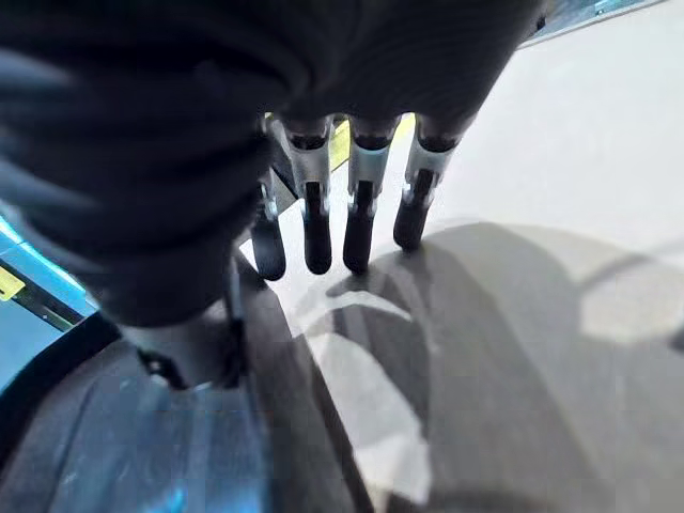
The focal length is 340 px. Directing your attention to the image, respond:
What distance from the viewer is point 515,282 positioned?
0.104 m

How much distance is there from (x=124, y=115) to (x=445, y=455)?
0.297ft

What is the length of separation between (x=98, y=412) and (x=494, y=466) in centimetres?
17.2

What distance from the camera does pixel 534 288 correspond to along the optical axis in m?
0.099

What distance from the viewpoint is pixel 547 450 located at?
6.9cm

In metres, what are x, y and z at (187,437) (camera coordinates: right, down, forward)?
(-0.044, 0.052, 0.107)

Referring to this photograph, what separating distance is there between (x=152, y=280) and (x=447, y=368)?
0.079 metres

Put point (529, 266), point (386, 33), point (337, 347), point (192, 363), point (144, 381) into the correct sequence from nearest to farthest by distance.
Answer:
point (386, 33) → point (192, 363) → point (529, 266) → point (337, 347) → point (144, 381)

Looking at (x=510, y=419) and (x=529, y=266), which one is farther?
(x=529, y=266)

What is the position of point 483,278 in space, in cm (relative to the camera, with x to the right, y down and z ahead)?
(5.3, 0.2, 11.3)

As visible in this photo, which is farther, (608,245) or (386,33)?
(608,245)

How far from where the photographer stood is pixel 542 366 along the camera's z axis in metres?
0.082

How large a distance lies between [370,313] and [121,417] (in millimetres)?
109

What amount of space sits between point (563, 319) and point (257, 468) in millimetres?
84

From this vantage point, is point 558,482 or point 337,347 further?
point 337,347

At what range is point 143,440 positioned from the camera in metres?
0.126

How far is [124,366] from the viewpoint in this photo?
0.595 ft

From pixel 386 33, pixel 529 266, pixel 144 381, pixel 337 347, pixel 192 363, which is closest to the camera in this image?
pixel 386 33

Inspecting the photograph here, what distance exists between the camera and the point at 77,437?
0.119m

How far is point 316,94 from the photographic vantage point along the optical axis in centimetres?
7.1

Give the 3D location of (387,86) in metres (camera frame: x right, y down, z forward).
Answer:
(0.014, -0.041, 0.075)

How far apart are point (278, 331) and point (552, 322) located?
0.284ft

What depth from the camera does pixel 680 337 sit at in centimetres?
7.0
